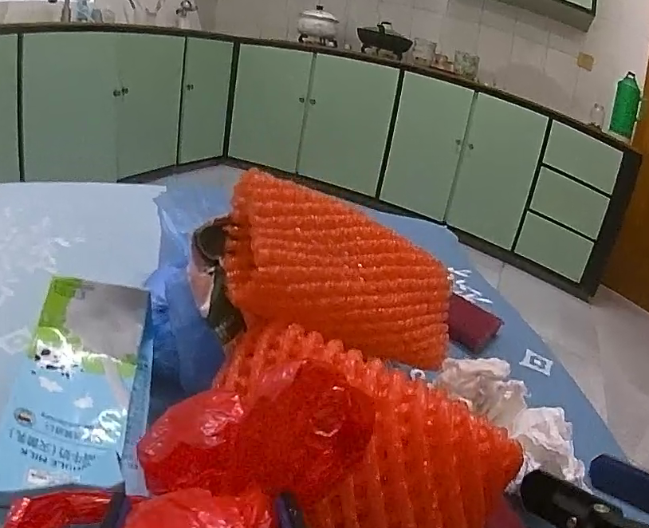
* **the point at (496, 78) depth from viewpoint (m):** 2.53
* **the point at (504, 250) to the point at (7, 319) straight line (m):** 2.31
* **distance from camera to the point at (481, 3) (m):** 2.42
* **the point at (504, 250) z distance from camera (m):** 2.29
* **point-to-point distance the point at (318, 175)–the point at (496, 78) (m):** 1.20
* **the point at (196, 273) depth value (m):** 0.19
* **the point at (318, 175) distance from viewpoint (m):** 2.59
